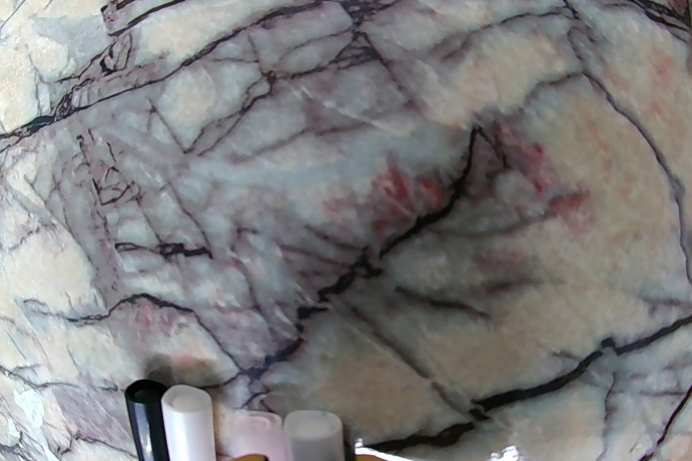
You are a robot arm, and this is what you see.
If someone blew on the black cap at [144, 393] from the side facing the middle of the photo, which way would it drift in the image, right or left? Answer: Left.
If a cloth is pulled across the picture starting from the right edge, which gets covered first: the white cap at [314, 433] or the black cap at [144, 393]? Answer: The white cap.
